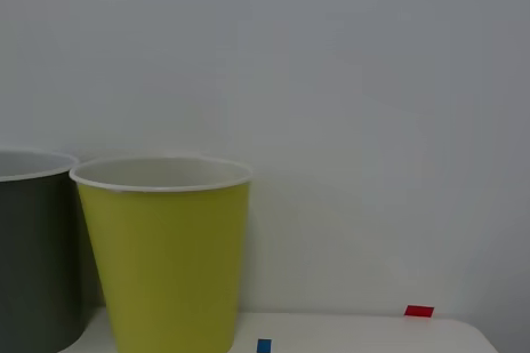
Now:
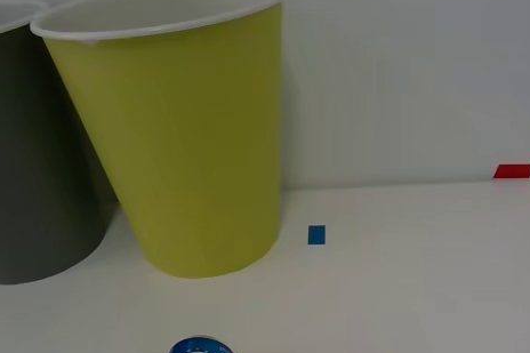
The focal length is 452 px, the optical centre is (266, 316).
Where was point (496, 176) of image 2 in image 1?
[406, 314]
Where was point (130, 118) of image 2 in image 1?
[133, 242]
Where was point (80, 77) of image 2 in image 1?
[102, 211]
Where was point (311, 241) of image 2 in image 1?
[259, 350]
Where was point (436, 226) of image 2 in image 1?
[359, 347]
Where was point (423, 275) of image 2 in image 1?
out of view
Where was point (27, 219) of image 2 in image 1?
[26, 310]
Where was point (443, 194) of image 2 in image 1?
[366, 324]
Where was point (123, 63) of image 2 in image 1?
[137, 206]
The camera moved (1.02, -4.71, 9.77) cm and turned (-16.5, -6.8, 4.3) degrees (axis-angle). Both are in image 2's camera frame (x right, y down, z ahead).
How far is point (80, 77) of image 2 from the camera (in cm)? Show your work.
Match in image 1: (102, 211)
Lens distortion: small
Without the rotation = (102, 211) rotated by (16.5, 6.8, -4.3) degrees = (133, 79)
Shift in x = 133 - 80 = 53 px
Pixels from centre = 133 - 266 = -133 px
Depth = (focal length * move right - pixels from centre * move ahead) / shift = (452 * 1.02 - (-133) * 9.77) / 53 = (461.04 - (-1299.41)) / 53 = 1760.45 / 53 = 33.2 cm
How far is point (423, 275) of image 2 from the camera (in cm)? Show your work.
Match in image 1: out of view, so can't triangulate
Estimated depth ≈ 44.2 cm
